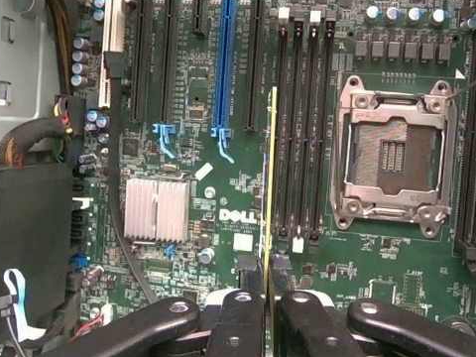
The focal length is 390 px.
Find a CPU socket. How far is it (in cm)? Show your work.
Position in the image: (394, 138)
Opposite edges: (388, 220), (397, 93)
Size in pixels = √((397 − 388)² + (220 − 93)²) = 127 px
True size ≈ 8.4 cm
Depth = focal length × true size ÷ size in pixels = 390 × 8.4 ÷ 127 = 25.8 cm
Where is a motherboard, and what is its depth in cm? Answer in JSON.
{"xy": [305, 122], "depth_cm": 26.5}
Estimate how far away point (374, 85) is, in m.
0.26
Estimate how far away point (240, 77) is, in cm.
27.3
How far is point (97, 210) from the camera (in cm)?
29.2
